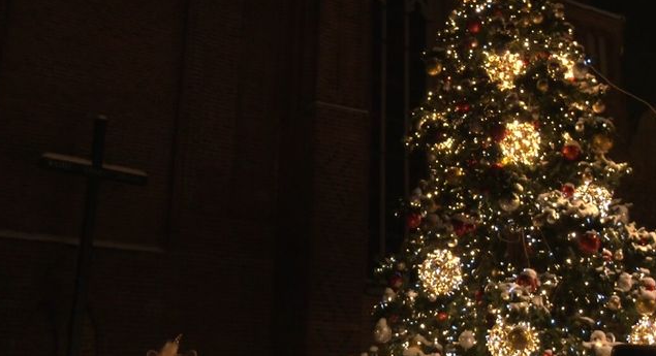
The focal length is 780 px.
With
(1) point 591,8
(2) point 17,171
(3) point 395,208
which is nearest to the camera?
(2) point 17,171

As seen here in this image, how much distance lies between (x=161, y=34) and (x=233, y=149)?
212 centimetres

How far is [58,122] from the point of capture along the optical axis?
37.1 ft

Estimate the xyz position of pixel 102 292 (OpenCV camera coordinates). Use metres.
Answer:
(-3.08, 1.57, 10.98)

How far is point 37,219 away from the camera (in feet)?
35.4

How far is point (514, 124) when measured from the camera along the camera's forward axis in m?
8.05

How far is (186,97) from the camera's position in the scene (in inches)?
481

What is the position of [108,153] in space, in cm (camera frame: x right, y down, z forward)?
(-319, -37, 1163)

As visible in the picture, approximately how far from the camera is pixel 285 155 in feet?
41.8

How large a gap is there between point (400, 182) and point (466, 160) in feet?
19.9

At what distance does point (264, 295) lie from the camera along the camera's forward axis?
481 inches

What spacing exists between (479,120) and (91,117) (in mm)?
6125

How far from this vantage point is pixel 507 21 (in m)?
8.37

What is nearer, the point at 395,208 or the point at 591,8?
the point at 395,208

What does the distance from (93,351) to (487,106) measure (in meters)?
6.28

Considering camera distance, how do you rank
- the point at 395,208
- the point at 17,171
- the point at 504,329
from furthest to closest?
the point at 395,208
the point at 17,171
the point at 504,329

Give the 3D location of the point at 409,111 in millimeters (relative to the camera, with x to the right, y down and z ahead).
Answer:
(1542, -1246, 14517)

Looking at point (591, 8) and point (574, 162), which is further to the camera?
point (591, 8)

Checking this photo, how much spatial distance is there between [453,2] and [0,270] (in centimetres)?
966

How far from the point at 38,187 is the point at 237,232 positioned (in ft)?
9.57

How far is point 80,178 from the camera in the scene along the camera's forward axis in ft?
36.7

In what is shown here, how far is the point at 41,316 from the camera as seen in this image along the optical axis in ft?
34.7
